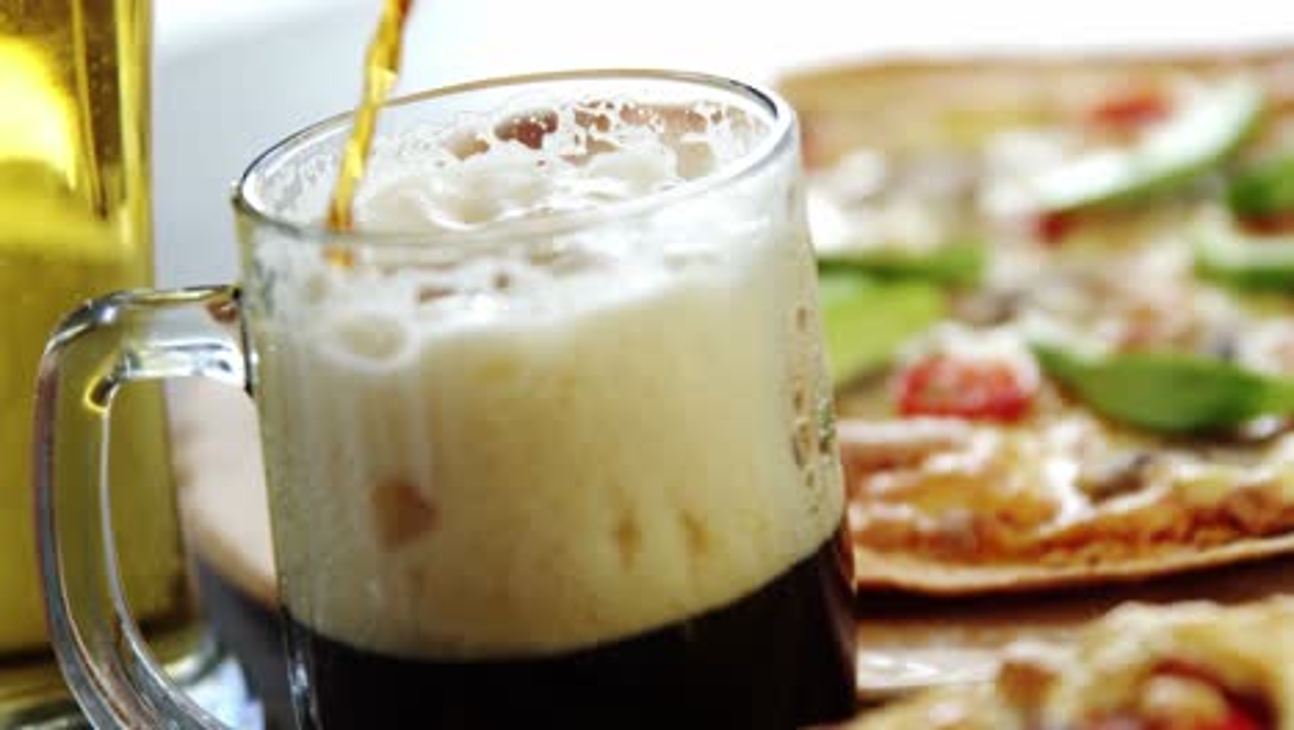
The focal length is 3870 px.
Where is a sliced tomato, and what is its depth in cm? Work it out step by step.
Pixel: (966, 388)
Opposite edges: (899, 385), (1032, 391)
Size in the image = √((1032 − 899)² + (391 − 385)²) = 133 px
True size ≈ 2.5 cm
Depth = focal length × true size ÷ size in the image = 3870 × 2.5 ÷ 133 = 72.7 cm
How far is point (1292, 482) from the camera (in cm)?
64.2
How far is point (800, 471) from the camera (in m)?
0.558
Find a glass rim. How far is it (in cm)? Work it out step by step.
Pixel: (521, 225)
Opposite edges: (233, 203), (792, 125)
Size in the image = √((792 − 233)² + (203 − 125)²) = 564 px
True size ≈ 8.0 cm
Depth = focal length × true size ÷ size in the image = 3870 × 8.0 ÷ 564 = 54.9 cm
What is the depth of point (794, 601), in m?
0.558
